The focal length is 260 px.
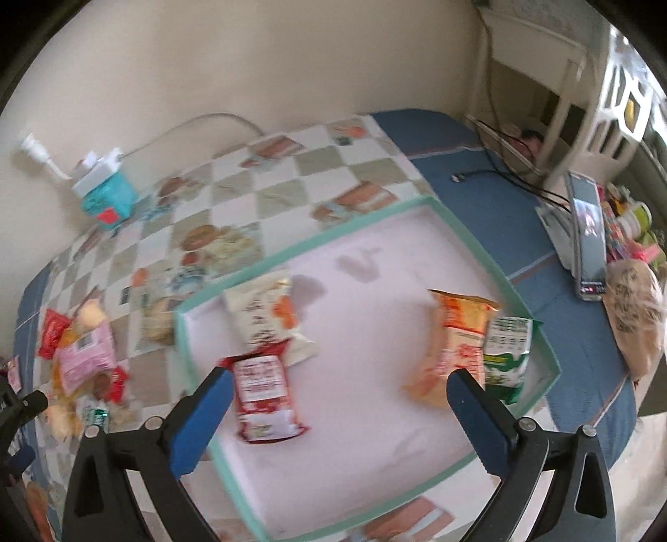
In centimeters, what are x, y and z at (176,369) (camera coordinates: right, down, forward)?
(-16.3, 7.6, 21.2)

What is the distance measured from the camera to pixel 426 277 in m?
0.24

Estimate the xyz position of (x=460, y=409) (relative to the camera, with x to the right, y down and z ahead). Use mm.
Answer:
(49, 46, 86)

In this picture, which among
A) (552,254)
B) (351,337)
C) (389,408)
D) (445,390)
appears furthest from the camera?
(552,254)

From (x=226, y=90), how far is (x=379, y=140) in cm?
26.5

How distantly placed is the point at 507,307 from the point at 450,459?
0.15m

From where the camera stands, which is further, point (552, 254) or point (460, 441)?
point (552, 254)

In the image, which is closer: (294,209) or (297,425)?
(297,425)

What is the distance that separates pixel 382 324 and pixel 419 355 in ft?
0.14

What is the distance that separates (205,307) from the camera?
8.89 inches

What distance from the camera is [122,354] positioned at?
220mm

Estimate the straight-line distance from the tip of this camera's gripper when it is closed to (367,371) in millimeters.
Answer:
82

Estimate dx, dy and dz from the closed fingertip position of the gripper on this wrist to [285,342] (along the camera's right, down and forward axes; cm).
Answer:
(-4.0, 0.0, 5.8)

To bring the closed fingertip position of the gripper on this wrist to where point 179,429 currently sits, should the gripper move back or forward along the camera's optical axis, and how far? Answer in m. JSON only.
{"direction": "back", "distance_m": 0.068}

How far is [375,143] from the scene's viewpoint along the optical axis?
344 millimetres

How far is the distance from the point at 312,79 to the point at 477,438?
488 mm

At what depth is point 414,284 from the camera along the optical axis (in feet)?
0.77

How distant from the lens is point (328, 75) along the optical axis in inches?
12.48

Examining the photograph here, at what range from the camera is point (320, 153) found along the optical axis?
339 mm

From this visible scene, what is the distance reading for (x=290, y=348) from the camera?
19.7 centimetres

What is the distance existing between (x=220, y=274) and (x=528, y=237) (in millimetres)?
375

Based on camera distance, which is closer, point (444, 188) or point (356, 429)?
point (356, 429)

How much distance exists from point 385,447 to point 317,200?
0.27 meters

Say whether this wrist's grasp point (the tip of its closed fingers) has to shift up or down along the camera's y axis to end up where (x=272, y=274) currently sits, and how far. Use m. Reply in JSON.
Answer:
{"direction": "up", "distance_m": 0.055}

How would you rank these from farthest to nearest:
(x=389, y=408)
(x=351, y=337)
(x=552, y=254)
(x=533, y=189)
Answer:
(x=533, y=189), (x=552, y=254), (x=351, y=337), (x=389, y=408)

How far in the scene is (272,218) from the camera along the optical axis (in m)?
0.28

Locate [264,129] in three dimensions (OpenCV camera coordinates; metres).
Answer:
(-0.131, -0.292, 0.374)
